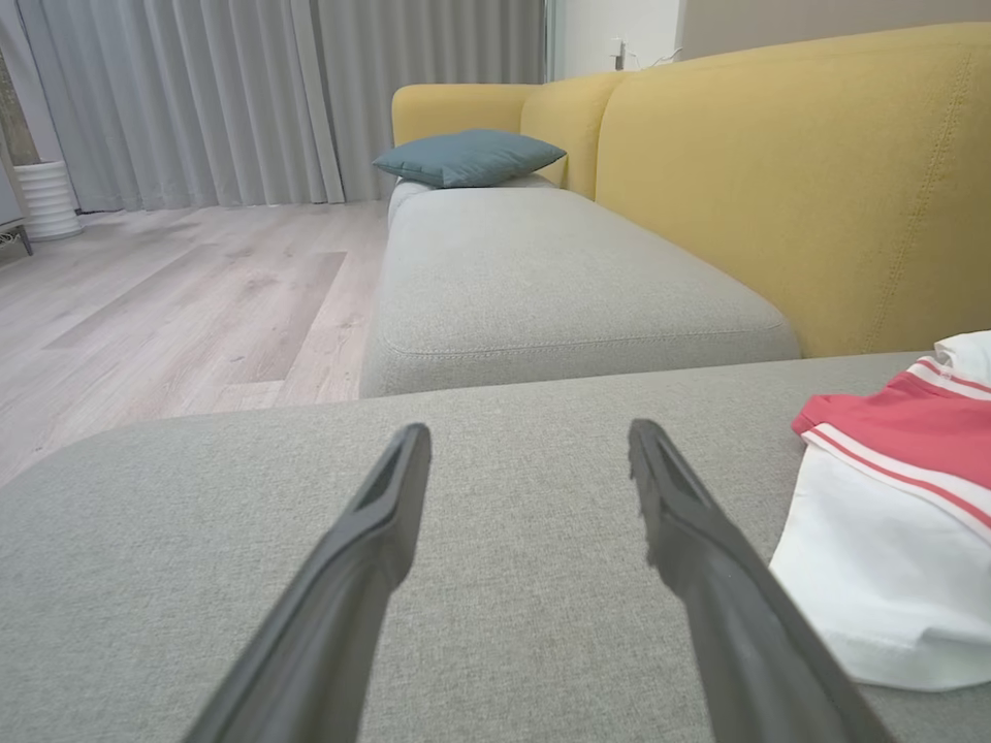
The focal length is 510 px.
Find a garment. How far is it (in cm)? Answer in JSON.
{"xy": [987, 512], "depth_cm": 18.6}
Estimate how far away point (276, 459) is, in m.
0.327
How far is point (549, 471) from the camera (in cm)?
30.3
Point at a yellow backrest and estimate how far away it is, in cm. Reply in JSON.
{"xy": [877, 168], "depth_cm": 56.5}
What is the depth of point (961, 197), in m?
0.523
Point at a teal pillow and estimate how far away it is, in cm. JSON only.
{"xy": [473, 158], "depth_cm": 154.8}
